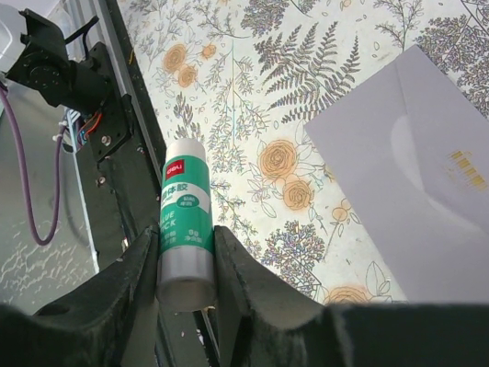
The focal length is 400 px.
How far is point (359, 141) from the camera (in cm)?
33.0
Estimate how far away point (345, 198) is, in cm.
32.9
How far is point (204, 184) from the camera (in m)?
0.155
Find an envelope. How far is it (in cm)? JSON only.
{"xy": [468, 221], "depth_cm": 27.0}
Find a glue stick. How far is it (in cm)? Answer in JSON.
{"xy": [187, 277], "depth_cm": 11.9}
